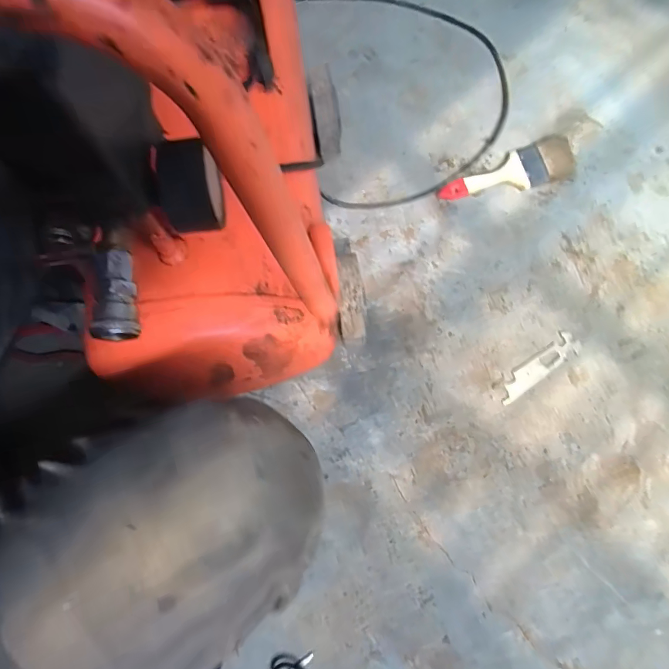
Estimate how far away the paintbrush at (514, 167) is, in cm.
62.1
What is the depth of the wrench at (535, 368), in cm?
56.9
